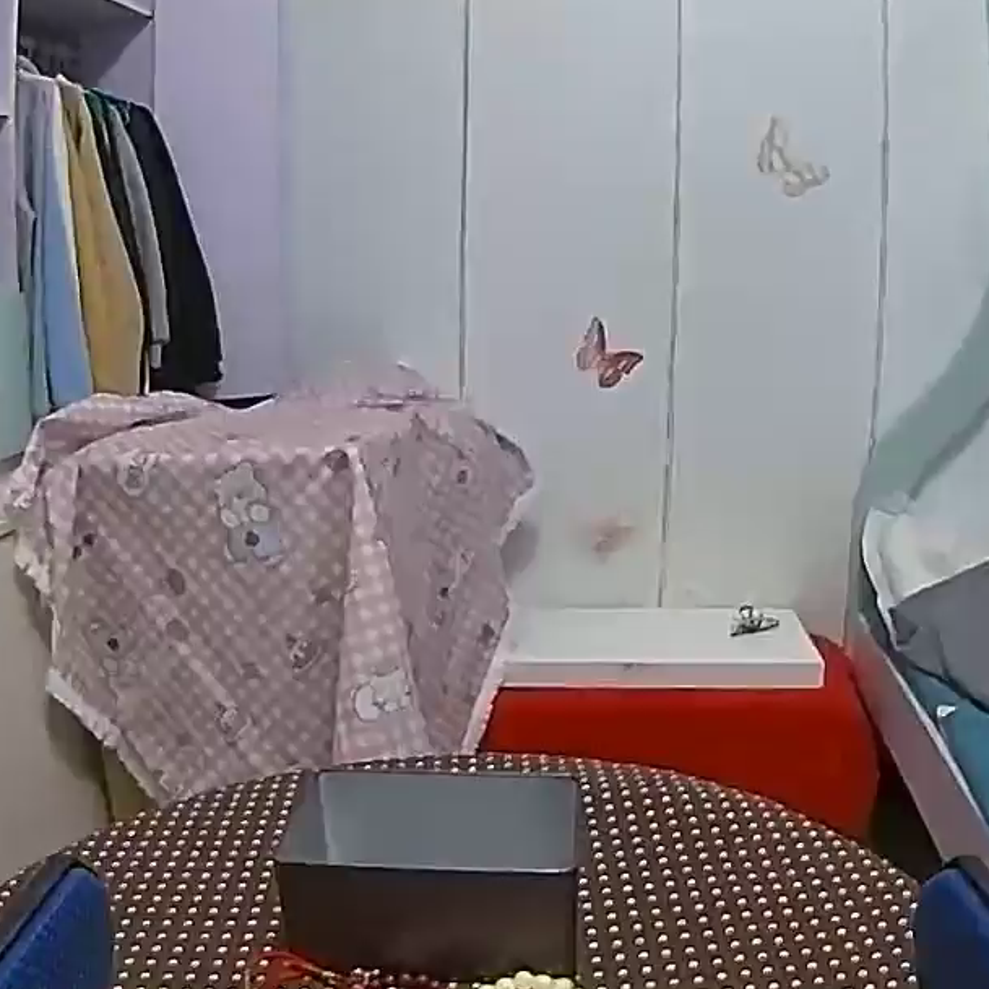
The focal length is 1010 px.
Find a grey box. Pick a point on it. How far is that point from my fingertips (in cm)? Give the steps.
Where the fingertips would meet: at (518, 864), depth ≈ 12.9 cm
Grey box: at (410, 874), depth ≈ 44.0 cm
Forward = object depth − fingertip depth = 44.0 − 12.9 = 31.1 cm
Right of the fingertips ≈ -4.6 cm
Down from the fingertips ≈ 9.3 cm
Distance = √(forward² + right² + down²) = √(31.1² + (-4.6)² + 9.3²) = 32.8 cm
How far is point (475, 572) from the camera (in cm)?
163.9
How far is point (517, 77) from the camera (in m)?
1.687
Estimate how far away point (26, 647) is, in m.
1.203
